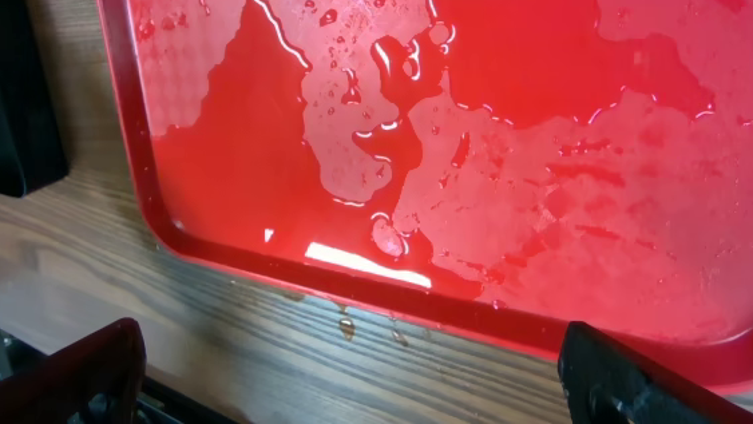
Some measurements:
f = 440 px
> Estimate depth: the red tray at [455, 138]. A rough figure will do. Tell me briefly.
Roughly 23 cm.
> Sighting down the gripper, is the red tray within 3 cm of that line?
no
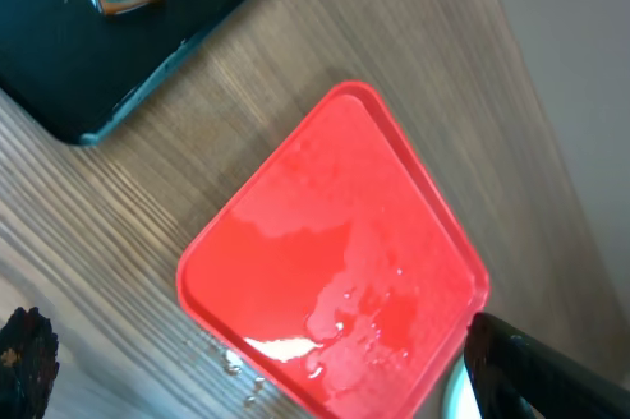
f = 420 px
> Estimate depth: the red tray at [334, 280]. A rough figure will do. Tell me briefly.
Roughly 47 cm.
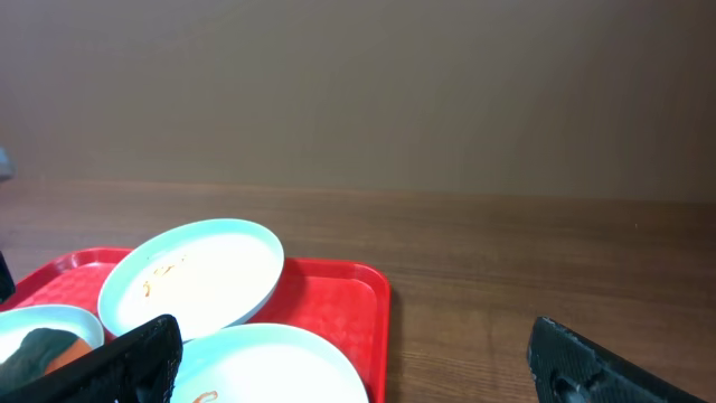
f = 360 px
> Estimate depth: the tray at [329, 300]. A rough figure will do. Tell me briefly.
Roughly 37 cm.
